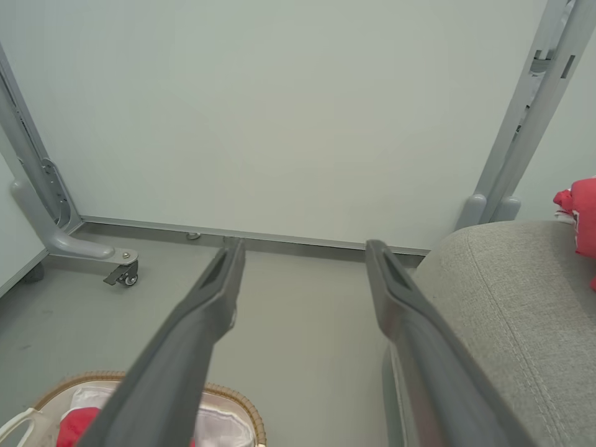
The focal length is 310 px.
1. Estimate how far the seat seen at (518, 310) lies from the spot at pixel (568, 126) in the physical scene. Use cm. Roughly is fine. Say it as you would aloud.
forty-six centimetres
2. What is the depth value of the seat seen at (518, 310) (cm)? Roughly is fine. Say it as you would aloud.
twenty-six centimetres
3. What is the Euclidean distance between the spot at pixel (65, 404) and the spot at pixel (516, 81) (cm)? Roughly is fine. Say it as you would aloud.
eighty-two centimetres
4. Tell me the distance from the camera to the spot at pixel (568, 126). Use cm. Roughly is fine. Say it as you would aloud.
fifty-two centimetres
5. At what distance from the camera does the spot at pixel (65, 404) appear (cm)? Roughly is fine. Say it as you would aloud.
thirty-seven centimetres
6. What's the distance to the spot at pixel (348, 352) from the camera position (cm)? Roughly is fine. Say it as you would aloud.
fifty-eight centimetres
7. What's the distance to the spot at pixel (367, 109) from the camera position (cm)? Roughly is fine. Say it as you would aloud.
fifty-five centimetres
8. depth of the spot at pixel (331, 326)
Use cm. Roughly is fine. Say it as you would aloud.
sixty-three centimetres
